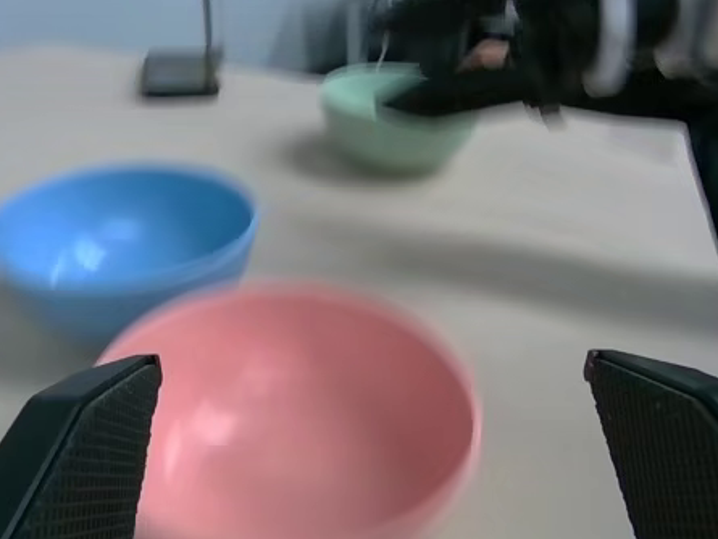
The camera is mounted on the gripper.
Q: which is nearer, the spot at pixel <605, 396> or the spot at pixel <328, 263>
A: The spot at pixel <605, 396>.
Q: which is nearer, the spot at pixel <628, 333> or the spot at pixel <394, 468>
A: The spot at pixel <394, 468>.
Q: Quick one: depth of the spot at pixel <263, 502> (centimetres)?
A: ~23.4 cm.
